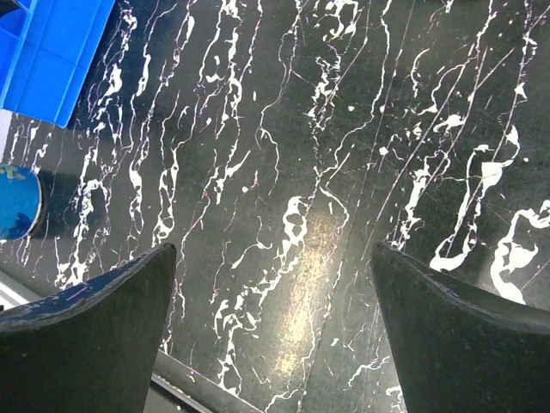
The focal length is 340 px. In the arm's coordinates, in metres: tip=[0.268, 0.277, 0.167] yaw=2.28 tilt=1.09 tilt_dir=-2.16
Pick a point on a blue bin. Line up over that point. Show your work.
Blue bin: pixel (48, 43)
Where the gripper would land: (361, 256)
Gap right in the picture ~ -0.347 m
Gap up in the picture ~ 0.262 m
Picture right, in the arm's axes = (cos(yaw), sin(yaw)) = (cos(2.28), sin(2.28)) = (-0.651, 0.759)
Picture up, in the arm's axes = (-sin(yaw), cos(yaw)) = (-0.759, -0.651)
Move = gap right * picture right + gap up * picture up = -0.347 * (-0.651, 0.759) + 0.262 * (-0.759, -0.651) = (0.027, -0.434) m
Target = tip + move = (0.268, 0.277) + (0.027, -0.434) = (0.295, -0.157) m
Distance to move = sqrt(0.027**2 + (-0.434)**2) = 0.435 m
Already lined up (within 0.02 m)? 0.435 >= 0.02, so no
